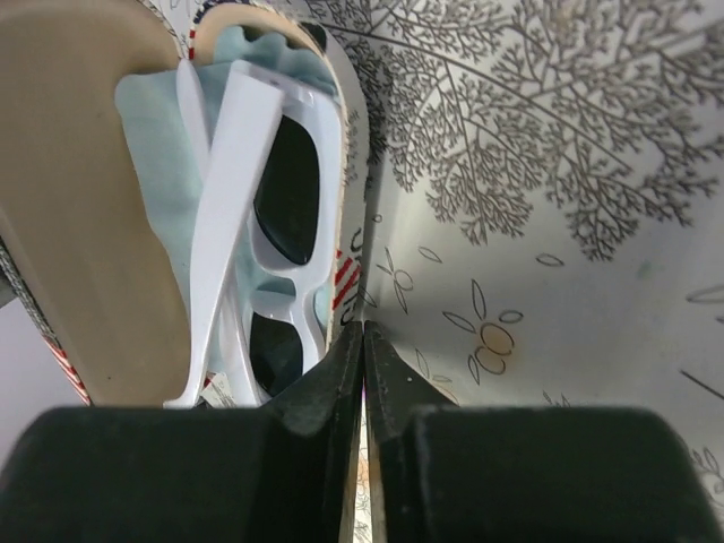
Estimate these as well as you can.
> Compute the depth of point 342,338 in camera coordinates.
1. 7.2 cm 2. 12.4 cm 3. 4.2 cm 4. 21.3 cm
2
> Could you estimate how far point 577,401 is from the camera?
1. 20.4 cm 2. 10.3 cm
2
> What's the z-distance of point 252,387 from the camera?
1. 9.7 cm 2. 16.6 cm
2
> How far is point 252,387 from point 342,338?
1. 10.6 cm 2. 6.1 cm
2
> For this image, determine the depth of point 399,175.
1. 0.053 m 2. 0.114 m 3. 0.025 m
2
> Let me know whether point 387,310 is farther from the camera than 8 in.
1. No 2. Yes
1
